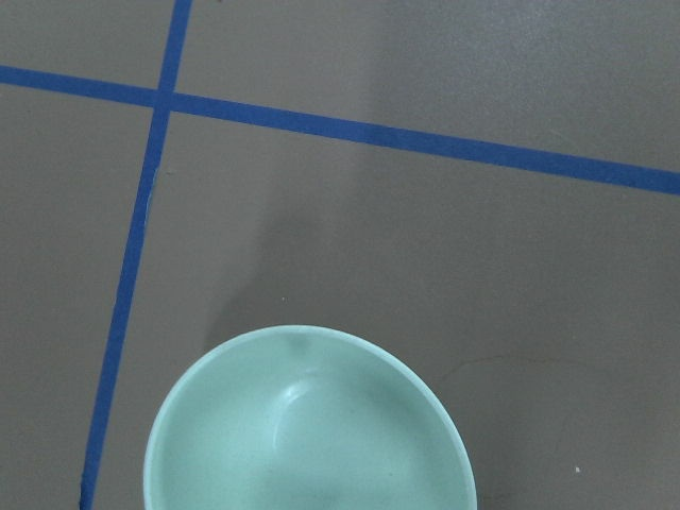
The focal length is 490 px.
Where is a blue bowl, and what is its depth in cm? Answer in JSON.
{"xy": [293, 417], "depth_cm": 24.7}
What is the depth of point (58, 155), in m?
0.278
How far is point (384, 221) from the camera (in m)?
0.245
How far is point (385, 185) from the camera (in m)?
0.245
